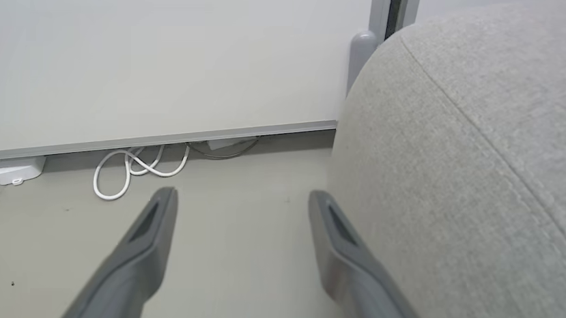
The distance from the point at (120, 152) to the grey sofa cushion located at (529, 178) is 74.1 cm.
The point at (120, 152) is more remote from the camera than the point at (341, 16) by 17.2 cm.
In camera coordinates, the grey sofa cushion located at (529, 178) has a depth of 14.0 cm.
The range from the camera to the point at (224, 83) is 59.1 cm.
